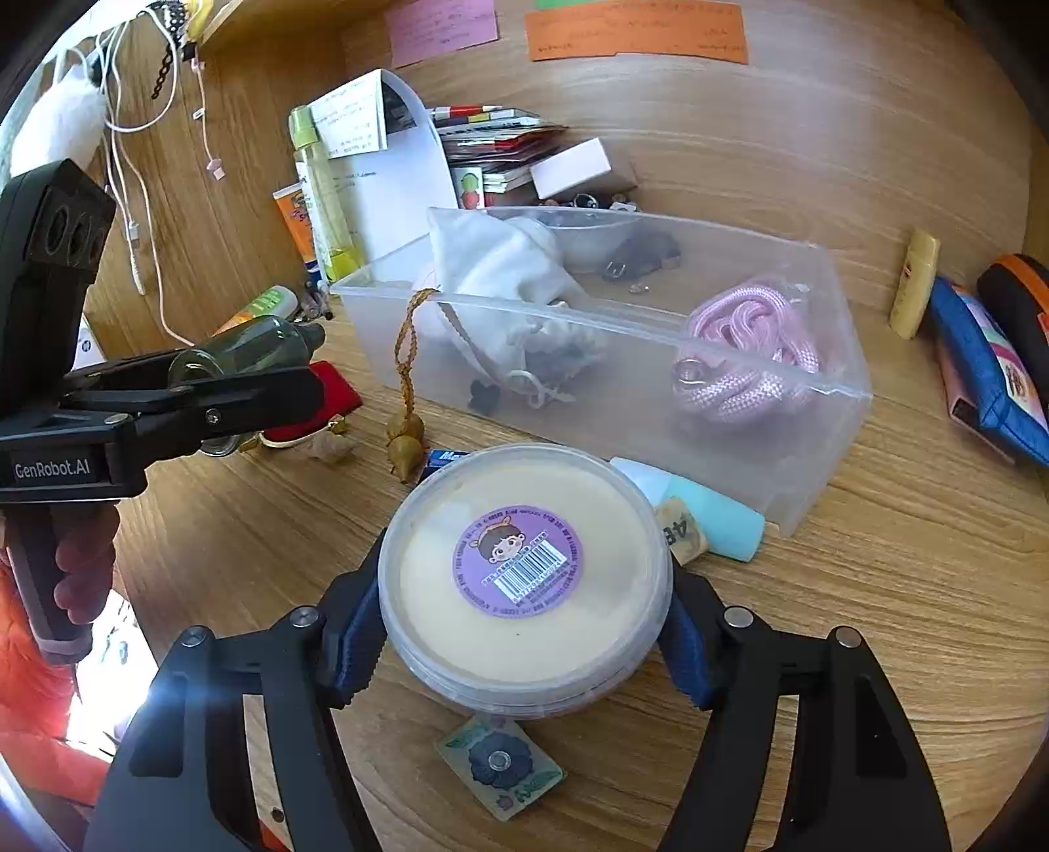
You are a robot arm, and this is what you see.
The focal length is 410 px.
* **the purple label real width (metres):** 0.029
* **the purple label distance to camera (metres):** 0.088
